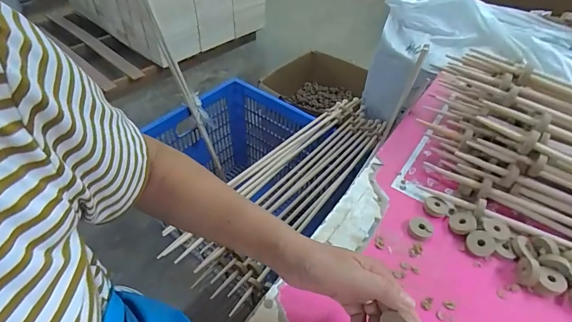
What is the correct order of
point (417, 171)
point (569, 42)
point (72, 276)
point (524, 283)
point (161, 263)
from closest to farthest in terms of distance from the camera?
1. point (72, 276)
2. point (524, 283)
3. point (417, 171)
4. point (569, 42)
5. point (161, 263)

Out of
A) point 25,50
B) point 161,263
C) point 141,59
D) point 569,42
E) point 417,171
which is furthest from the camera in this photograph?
point 141,59

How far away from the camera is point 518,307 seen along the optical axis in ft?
1.390

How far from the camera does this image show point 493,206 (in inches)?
20.61

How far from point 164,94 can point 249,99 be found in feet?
2.825

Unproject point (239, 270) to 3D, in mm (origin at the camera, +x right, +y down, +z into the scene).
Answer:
(-96, 224, 702)

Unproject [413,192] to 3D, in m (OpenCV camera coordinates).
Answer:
(0.202, 0.050, 0.545)

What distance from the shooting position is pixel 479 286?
44.0 centimetres

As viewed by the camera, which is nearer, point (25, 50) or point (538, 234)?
point (25, 50)

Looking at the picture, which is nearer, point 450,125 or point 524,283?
point 524,283

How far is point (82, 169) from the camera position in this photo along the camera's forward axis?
0.251 m

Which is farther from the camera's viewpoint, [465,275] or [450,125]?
[450,125]

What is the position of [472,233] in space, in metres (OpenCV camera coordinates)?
(0.259, 0.101, 0.478)

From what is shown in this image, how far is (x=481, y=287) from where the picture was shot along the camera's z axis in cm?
44.0

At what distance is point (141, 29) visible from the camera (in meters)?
1.734

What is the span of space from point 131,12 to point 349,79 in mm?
1154

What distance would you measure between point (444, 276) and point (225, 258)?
1.404 feet

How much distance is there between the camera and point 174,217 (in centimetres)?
38.9

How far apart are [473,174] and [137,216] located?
1021mm

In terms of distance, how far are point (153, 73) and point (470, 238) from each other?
179.7 centimetres

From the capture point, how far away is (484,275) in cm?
45.0

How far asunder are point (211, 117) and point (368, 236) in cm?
81.2

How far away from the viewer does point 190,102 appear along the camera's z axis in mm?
1089
